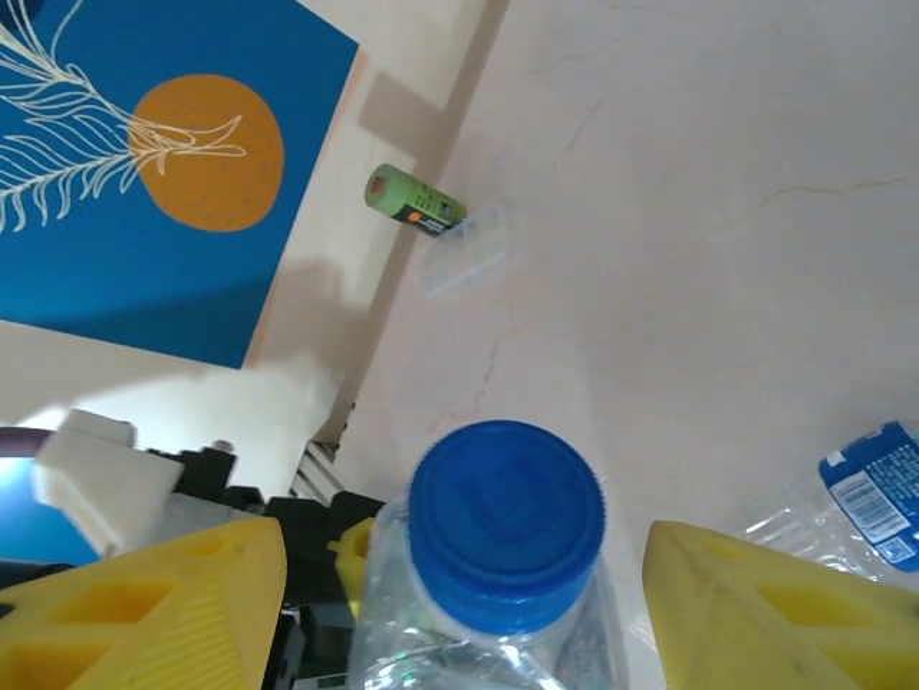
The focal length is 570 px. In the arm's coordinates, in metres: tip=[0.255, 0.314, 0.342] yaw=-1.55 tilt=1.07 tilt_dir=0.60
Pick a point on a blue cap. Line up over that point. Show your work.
Blue cap: pixel (506, 521)
Where the gripper would land: (879, 558)
Gap right in the image ≈ 0.018 m, after correcting for the viewing angle (in raw pixels, the point is left of the landing spot)
Gap up in the image ≈ 0.003 m
Image right, in the arm's axes = (cos(yaw), sin(yaw)) = (cos(-1.55), sin(-1.55)) = (0.021, -1.000)
Image up, in the arm's axes = (-sin(yaw), cos(yaw)) = (1.000, 0.021)
Move = gap right · image right + gap up · image up = 0.018 · (0.021, -1.000) + 0.003 · (1.000, 0.021) = (0.003, -0.018) m
New position = tip + move = (0.255, 0.314) + (0.003, -0.018) = (0.258, 0.296) m
Length of the move = √(0.003² + (-0.018)²) = 0.018 m
Lined up to begin with (within 0.02 m)? 0.018 < 0.02, so yes
